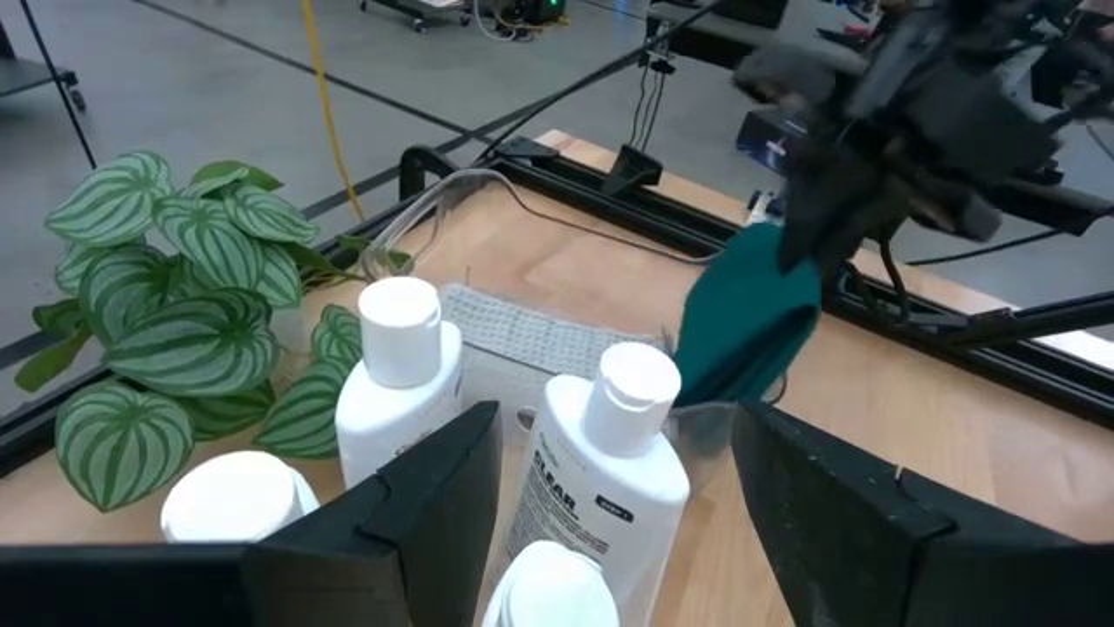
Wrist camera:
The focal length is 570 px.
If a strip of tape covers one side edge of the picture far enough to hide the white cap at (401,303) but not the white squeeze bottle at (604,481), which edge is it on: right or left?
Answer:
Left
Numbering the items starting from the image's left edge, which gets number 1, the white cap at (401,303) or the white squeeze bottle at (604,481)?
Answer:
The white cap
